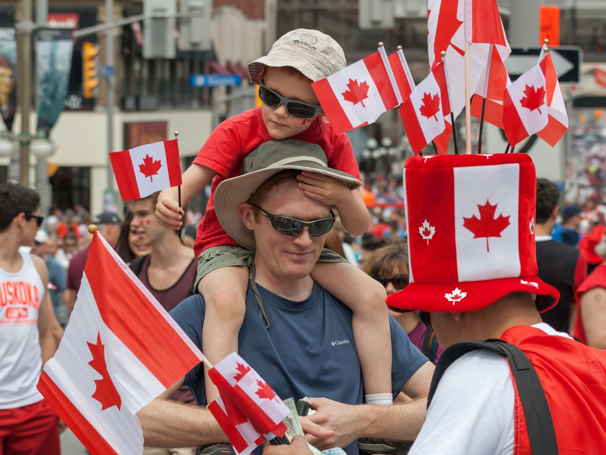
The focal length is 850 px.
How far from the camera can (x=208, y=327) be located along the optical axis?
2.90 metres

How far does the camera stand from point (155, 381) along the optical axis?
2.58 meters

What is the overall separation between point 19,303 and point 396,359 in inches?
121

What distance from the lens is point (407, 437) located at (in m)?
3.01

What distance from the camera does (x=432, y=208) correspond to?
2270 millimetres

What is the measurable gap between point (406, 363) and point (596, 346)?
2485mm

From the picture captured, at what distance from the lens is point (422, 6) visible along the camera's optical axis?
11.2m

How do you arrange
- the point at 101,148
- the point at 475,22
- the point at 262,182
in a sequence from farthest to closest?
1. the point at 101,148
2. the point at 262,182
3. the point at 475,22

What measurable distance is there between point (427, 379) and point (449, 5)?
142 centimetres

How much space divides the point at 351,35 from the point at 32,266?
1752 inches

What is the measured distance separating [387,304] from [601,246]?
4315 mm

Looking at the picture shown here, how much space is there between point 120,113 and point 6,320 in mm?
31478

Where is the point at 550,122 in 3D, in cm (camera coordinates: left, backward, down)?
(-78, -267, -33)

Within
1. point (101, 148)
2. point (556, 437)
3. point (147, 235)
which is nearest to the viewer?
point (556, 437)

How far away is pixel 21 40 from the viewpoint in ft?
50.2

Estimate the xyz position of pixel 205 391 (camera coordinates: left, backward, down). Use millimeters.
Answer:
(336, -2937, 567)

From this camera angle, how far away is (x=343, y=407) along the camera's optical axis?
2.82m

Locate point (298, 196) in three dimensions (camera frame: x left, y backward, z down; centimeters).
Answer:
(2, -295, -11)

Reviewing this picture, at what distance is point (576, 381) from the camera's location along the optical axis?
2083 mm

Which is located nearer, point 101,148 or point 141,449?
point 141,449

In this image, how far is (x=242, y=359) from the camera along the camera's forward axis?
2.44 meters

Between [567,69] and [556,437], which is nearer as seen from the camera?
[556,437]

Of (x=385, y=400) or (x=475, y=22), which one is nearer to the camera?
(x=475, y=22)
